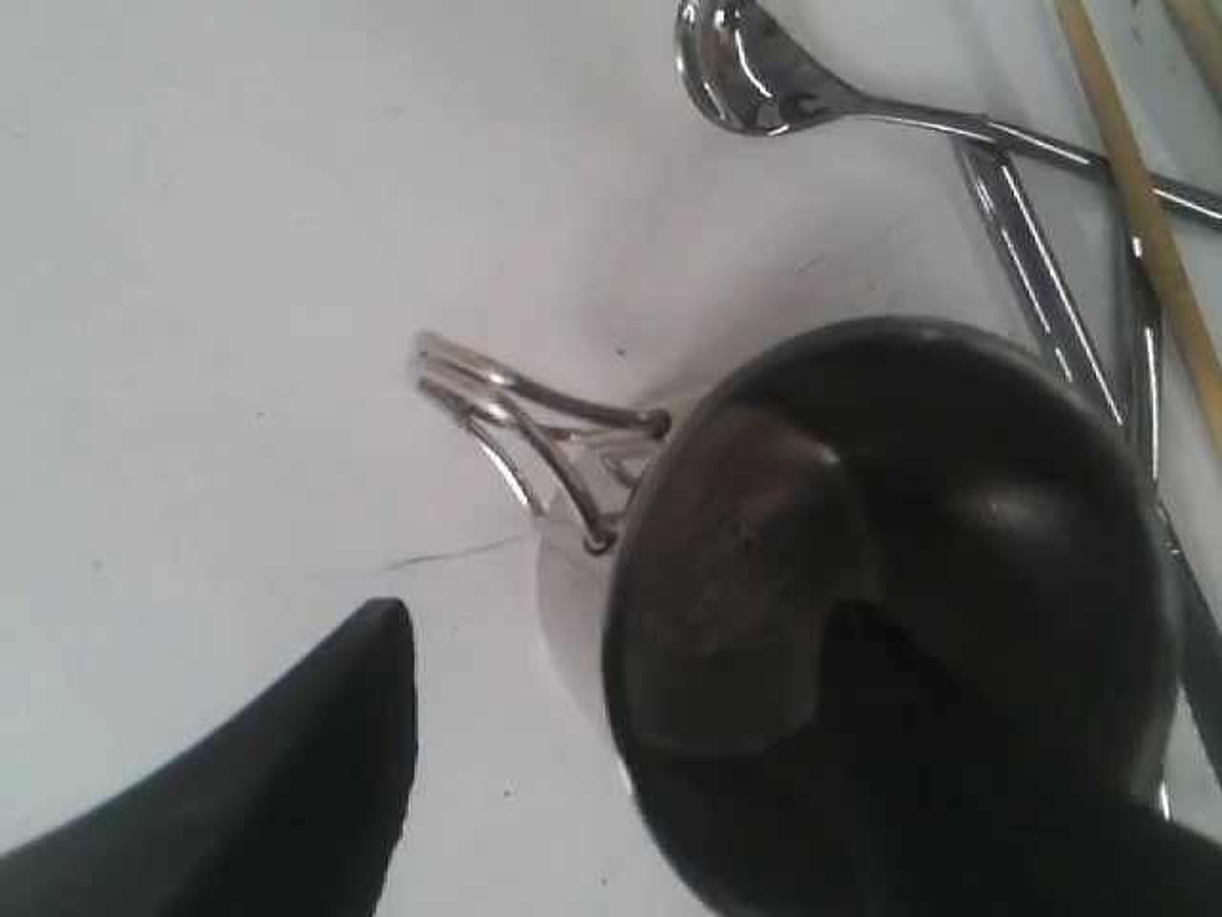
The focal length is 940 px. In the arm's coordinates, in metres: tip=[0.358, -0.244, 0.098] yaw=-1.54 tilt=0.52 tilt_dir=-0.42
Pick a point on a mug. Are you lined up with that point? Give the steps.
Mug: pixel (917, 497)
Where the gripper would land: (534, 615)
Offset right in the image ≈ 0.067 m
Offset up in the image ≈ 0.022 m
Image right, in the arm's axes = (cos(yaw), sin(yaw)) = (cos(-1.54), sin(-1.54)) = (0.031, -1.000)
Image up, in the arm's axes = (-sin(yaw), cos(yaw)) = (1.000, 0.031)
Move = offset right × image right + offset up × image up = 0.067 × (0.031, -1.000) + 0.022 × (1.000, 0.031) = (0.024, -0.066) m
Target = tip + move = (0.358, -0.244) + (0.024, -0.066) = (0.382, -0.310) m
Distance to move = √(0.024² + (-0.066)²) = 0.070 m
Lined up (within 0.02 m)? 0.070 ≥ 0.02, so no
